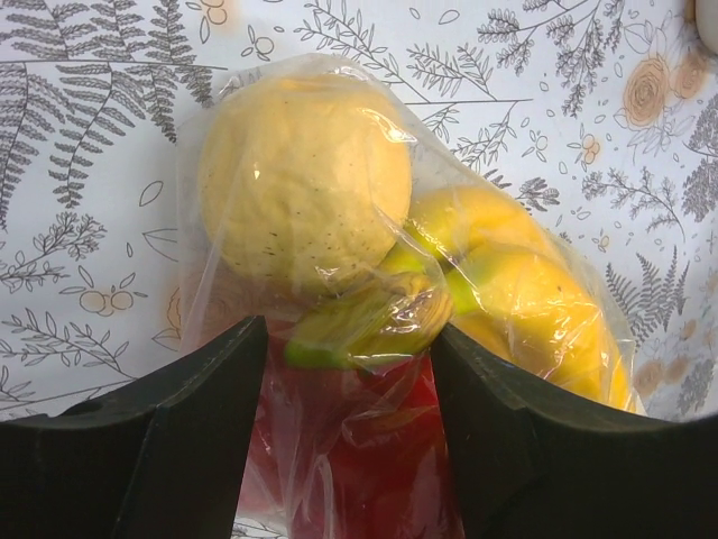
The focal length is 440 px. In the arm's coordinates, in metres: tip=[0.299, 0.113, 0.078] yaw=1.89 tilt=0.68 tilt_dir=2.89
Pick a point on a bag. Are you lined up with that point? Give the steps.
Bag: pixel (332, 221)
Going straight down, the gripper lands at: (346, 326)
Offset right in the picture: about -0.006 m
Offset up in the picture: about 0.037 m
Picture right, in the arm's axes = (cos(yaw), sin(yaw)) = (cos(1.89), sin(1.89)) = (-0.314, 0.949)
Picture up, in the arm's axes = (-sin(yaw), cos(yaw)) = (-0.949, -0.314)
Move = offset right * picture right + offset up * picture up = -0.006 * (-0.314, 0.949) + 0.037 * (-0.949, -0.314) = (-0.033, -0.017) m
New position = tip + move = (0.299, 0.113) + (-0.033, -0.017) = (0.266, 0.096) m
Length of the move = sqrt((-0.033)^2 + (-0.017)^2) = 0.037 m
Lined up (within 0.02 m)? 0.037 >= 0.02, so no
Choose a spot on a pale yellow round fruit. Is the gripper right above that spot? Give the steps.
Pale yellow round fruit: pixel (305, 163)
Going straight down, the gripper lands at: (346, 326)
Offset right in the picture: about -0.012 m
Offset up in the picture: about 0.053 m
Picture right, in the arm's axes = (cos(yaw), sin(yaw)) = (cos(1.89), sin(1.89)) = (-0.314, 0.949)
Picture up, in the arm's axes = (-sin(yaw), cos(yaw)) = (-0.949, -0.314)
Move = offset right * picture right + offset up * picture up = -0.012 * (-0.314, 0.949) + 0.053 * (-0.949, -0.314) = (-0.047, -0.028) m
New position = tip + move = (0.299, 0.113) + (-0.047, -0.028) = (0.252, 0.085) m
Length of the move = sqrt((-0.047)^2 + (-0.028)^2) = 0.055 m
Lined up (within 0.02 m)? 0.055 >= 0.02, so no
